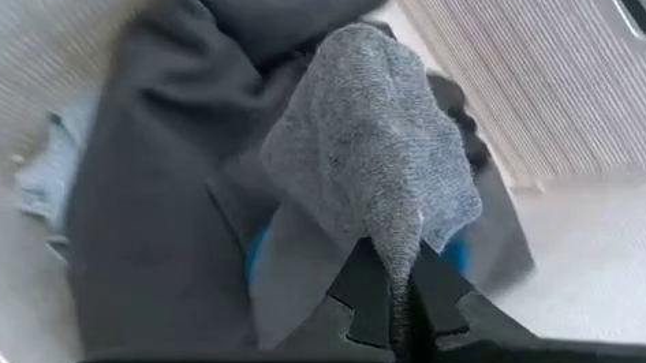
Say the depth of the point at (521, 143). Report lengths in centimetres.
Depth: 38.7 centimetres.

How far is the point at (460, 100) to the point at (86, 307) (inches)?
Straight line: 10.3 inches.

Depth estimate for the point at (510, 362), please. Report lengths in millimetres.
It's about 42 millimetres away.

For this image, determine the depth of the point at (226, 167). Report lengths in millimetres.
About 196 millimetres.

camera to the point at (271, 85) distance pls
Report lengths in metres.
Estimated at 0.222 metres.

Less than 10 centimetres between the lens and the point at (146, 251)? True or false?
False

